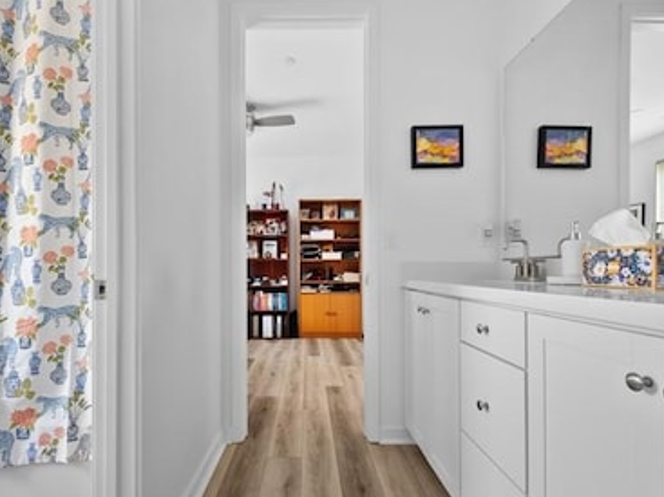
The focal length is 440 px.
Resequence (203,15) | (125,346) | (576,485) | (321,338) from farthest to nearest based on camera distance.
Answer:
(321,338)
(203,15)
(125,346)
(576,485)

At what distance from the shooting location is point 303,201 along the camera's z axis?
6.24 metres

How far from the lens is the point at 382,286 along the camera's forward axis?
2429mm

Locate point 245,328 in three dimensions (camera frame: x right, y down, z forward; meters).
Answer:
(-0.50, 0.45, 2.39)

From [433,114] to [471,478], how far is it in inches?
71.4

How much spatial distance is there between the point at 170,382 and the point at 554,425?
1.13m

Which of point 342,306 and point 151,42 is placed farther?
point 342,306

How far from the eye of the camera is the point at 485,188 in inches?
97.4

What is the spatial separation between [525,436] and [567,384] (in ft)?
0.80

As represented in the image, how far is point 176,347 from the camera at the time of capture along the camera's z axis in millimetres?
1503

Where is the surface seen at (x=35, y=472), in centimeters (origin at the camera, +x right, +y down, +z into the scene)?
(-97, 73, 133)

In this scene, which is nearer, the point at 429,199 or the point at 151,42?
the point at 151,42

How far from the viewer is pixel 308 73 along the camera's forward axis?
3853mm

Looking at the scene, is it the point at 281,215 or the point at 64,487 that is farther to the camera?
the point at 281,215

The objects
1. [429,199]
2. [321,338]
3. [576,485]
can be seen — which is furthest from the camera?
[321,338]

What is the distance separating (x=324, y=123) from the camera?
5.15 meters

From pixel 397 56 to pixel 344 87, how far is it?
180 centimetres

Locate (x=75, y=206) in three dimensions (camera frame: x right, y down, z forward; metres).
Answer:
(-0.85, -0.13, 1.38)

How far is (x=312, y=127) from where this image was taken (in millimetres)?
5268

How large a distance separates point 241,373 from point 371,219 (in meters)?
1.11

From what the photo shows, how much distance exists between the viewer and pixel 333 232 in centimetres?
631

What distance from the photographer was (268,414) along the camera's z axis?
271 cm

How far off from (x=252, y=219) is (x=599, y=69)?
197 inches
